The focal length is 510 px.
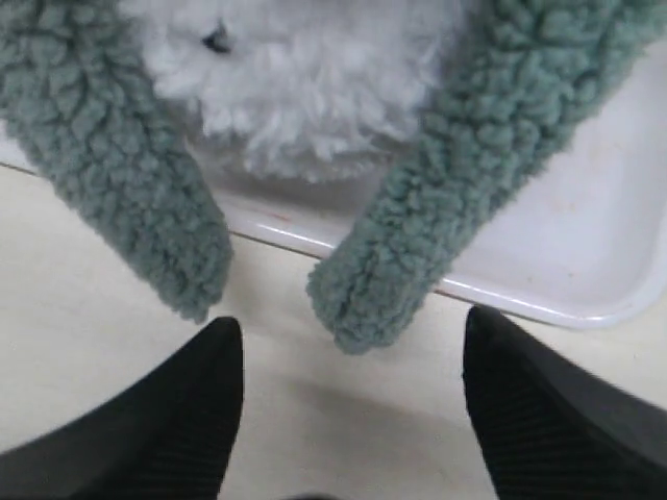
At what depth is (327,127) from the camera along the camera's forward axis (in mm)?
105

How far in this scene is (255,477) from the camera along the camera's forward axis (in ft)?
0.547

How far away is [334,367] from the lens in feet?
0.564

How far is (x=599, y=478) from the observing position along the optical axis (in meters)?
0.061

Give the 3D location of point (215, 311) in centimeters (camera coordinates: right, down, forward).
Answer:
(-4.0, 2.8, 17.4)

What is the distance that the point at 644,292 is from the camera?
174 mm

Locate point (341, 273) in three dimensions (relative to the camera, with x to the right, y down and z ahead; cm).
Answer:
(0.2, 1.1, 12.8)

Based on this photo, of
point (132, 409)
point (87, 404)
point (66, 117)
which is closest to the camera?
point (132, 409)

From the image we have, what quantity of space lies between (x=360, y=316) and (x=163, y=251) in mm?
50

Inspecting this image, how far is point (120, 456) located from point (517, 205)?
15.2cm

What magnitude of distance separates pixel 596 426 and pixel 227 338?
6.7 centimetres

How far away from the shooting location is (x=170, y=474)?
74mm

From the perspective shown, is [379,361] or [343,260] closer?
[343,260]

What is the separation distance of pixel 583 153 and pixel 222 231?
13.0cm

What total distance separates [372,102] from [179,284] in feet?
0.214

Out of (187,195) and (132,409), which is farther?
(187,195)

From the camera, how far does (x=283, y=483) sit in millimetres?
167

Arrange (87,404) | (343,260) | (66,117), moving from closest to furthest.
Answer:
(66,117)
(343,260)
(87,404)

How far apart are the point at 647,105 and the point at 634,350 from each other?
86 millimetres

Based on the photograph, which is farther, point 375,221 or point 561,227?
point 561,227

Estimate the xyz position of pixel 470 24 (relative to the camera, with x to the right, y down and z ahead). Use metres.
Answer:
(0.023, -0.034, 0.087)

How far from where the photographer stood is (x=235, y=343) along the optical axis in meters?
0.110

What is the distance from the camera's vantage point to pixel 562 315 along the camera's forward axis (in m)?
0.172
